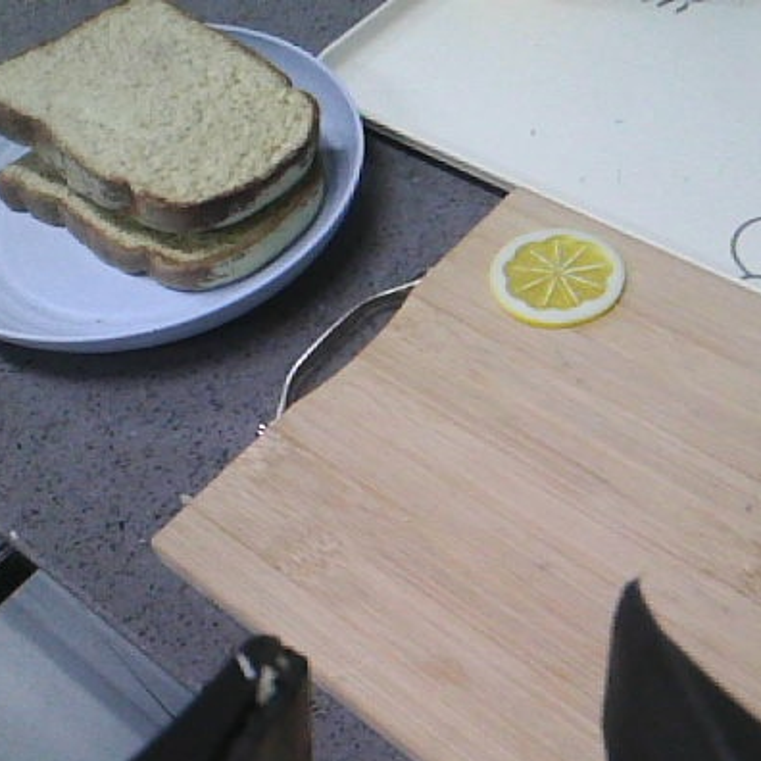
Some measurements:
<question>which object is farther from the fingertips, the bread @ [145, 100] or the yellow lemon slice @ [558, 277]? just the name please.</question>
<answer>bread</answer>
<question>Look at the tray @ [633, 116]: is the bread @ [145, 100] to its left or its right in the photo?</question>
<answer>left</answer>
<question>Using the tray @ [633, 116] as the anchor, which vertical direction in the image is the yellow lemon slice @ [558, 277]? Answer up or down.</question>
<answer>down</answer>
